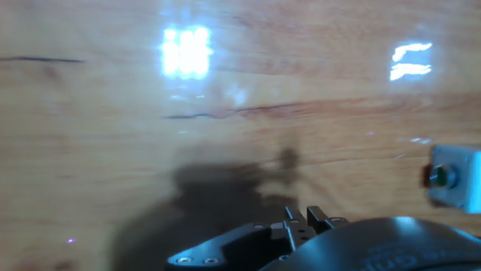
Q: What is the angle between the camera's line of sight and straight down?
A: 10 deg
